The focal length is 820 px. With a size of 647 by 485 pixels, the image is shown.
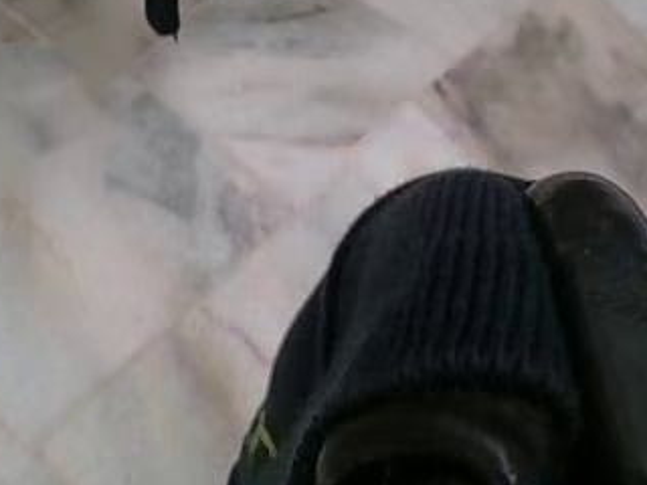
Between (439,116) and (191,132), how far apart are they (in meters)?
0.31

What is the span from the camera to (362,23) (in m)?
1.10

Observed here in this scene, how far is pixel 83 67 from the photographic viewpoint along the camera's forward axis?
1.05m

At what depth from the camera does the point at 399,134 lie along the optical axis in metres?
1.00

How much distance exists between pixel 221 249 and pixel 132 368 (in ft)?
0.51

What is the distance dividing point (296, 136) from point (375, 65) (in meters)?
0.16

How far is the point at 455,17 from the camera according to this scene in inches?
43.87

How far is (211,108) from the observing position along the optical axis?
1016 millimetres

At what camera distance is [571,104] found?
1028 mm

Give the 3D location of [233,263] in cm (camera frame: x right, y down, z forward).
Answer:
(-9.6, 2.1, 90.5)

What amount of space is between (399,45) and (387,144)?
174mm

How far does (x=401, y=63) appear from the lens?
1.06m

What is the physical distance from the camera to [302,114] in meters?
1.01

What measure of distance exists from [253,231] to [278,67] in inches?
9.89

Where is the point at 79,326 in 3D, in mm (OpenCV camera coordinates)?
(-247, 83, 869)

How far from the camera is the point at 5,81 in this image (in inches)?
40.72

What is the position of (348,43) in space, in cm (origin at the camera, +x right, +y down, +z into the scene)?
(3.4, -26.9, 108.0)

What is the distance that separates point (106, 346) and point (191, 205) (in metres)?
0.18
